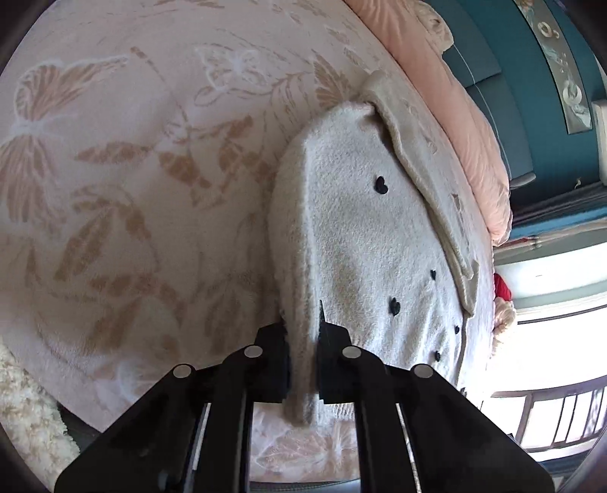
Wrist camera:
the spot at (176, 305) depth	10 centimeters
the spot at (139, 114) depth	9 centimeters
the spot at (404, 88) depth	50 centimeters
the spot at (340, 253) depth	16 centimeters
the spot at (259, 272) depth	13 centimeters
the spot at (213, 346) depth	11 centimeters
